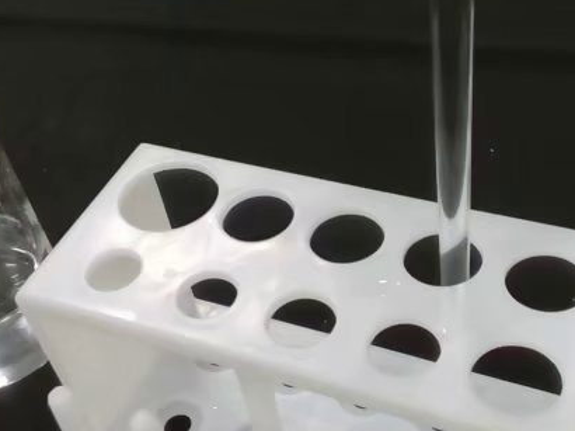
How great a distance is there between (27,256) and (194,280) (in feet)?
0.330

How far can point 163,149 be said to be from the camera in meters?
0.286

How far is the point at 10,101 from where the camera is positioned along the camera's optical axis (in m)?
0.473

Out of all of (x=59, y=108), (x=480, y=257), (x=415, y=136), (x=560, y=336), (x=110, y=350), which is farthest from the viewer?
(x=59, y=108)

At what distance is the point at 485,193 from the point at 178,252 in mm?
177

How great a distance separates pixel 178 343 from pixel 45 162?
23.2 cm

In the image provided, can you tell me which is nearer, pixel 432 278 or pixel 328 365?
pixel 328 365

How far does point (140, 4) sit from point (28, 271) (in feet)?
0.845

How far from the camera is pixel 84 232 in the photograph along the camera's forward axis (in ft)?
0.858

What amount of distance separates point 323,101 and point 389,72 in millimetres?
40

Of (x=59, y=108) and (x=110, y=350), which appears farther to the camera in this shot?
(x=59, y=108)

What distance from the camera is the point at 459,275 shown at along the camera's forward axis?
0.745 ft

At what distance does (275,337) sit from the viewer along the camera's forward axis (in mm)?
226

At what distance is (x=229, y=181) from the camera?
0.270 m

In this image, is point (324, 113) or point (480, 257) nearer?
point (480, 257)

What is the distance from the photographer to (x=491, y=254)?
23.4 centimetres

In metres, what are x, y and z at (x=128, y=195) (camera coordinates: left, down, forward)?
(0.050, -0.006, 0.275)

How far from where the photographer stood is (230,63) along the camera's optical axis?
475 mm

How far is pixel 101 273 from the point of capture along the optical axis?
9.94 inches

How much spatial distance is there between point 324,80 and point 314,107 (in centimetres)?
2.2

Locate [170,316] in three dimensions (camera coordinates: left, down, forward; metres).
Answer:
(0.032, 0.027, 0.231)

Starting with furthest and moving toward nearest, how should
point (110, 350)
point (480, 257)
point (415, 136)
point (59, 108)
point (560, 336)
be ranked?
point (59, 108), point (415, 136), point (110, 350), point (480, 257), point (560, 336)

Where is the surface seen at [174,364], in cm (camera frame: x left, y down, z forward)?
(4.3, 5.7, 32.5)
